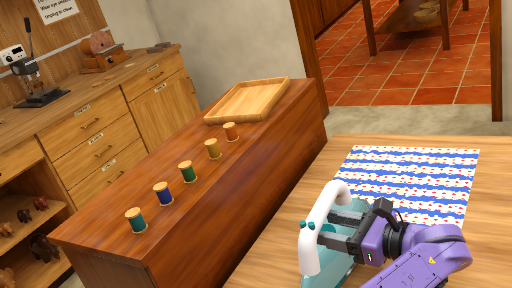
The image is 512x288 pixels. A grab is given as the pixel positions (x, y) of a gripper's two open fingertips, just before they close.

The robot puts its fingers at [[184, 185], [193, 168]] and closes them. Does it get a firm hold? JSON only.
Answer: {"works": true}

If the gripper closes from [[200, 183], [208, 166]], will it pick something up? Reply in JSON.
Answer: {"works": false, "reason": "misses"}

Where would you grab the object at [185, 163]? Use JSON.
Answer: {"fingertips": [[178, 180], [200, 172]]}

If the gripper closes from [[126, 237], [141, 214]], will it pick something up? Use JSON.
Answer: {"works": true}

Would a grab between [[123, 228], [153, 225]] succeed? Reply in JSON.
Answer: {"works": true}

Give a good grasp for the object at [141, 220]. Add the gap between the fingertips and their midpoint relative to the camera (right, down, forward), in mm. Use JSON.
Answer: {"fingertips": [[126, 231], [151, 219]], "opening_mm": 49, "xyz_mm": [-217, 151, 817]}

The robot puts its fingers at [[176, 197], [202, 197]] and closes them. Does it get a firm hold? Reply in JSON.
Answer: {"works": false, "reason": "misses"}

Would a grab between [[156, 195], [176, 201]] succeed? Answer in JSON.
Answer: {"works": true}

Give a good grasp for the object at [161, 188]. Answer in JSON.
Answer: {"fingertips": [[153, 203], [177, 193]]}

